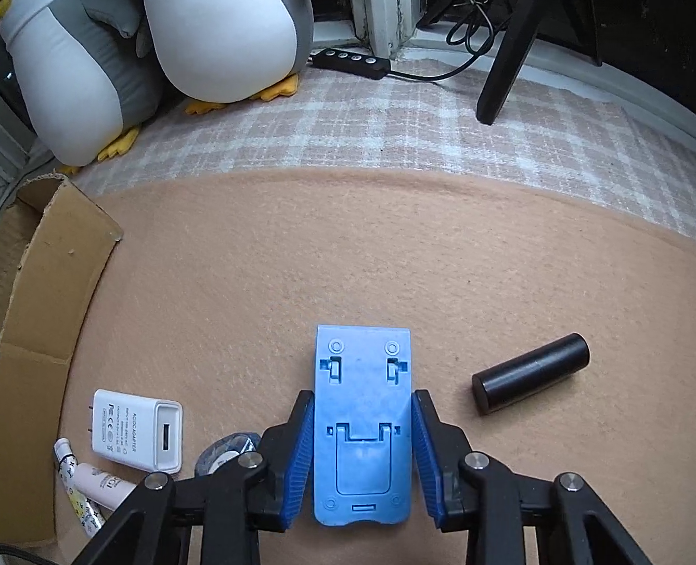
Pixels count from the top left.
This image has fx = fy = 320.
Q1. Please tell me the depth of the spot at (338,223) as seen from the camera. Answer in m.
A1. Around 0.161 m.

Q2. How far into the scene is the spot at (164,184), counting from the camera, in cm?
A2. Roughly 20.0 cm.

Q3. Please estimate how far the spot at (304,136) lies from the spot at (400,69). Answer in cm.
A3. About 10.9 cm, straight-line.

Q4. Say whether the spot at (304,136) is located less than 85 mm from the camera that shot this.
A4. No

